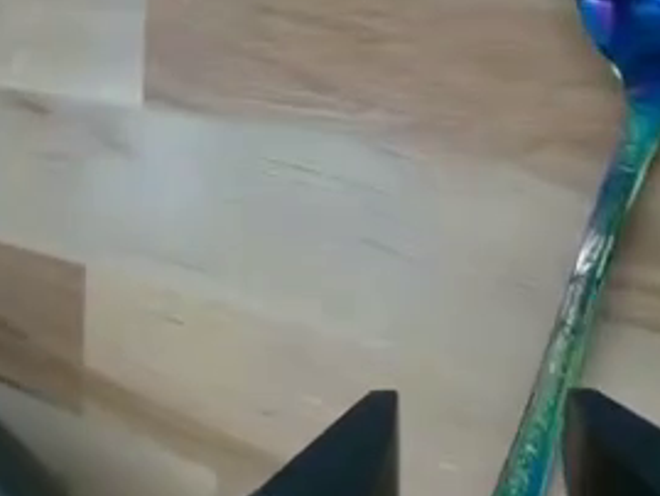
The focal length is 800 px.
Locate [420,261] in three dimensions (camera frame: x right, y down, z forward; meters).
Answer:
(0.020, 0.003, 0.169)

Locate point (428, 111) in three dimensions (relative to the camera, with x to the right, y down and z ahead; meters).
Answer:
(0.021, -0.028, 0.165)

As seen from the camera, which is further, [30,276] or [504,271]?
[30,276]

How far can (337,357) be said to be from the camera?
0.603 feet

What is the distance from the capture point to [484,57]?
0.514ft

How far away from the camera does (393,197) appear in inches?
6.74

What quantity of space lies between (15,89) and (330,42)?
106mm

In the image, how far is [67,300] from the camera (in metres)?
0.233

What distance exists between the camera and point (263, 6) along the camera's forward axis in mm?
185

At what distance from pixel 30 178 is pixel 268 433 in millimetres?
102

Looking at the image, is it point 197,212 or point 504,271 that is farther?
point 197,212

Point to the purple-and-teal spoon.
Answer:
(560, 374)

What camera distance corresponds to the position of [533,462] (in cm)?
15.7

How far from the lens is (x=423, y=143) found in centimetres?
16.6

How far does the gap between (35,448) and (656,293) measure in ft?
0.627

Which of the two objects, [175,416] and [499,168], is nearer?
[499,168]

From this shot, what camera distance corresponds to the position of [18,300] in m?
0.245

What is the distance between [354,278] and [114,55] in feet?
0.291
